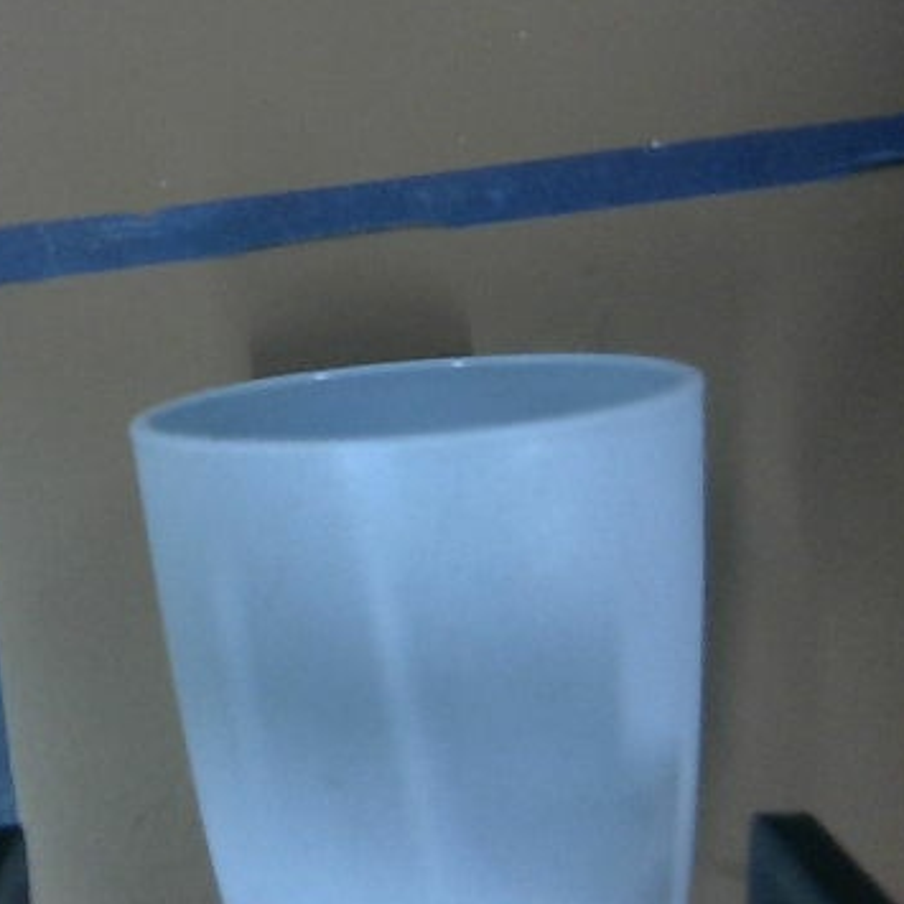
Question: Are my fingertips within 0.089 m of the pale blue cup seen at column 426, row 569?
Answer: Yes.

